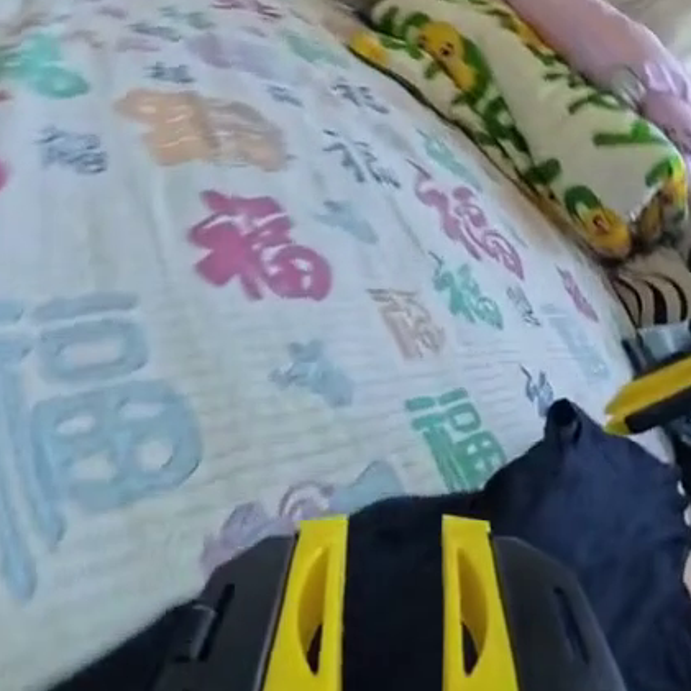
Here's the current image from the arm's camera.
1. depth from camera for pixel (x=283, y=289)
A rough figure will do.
13 in
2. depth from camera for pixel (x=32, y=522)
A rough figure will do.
6 in
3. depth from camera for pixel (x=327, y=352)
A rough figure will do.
12 in
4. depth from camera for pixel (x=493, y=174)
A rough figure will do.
35 in
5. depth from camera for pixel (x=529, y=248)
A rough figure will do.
29 in
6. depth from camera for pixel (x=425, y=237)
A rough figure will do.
20 in
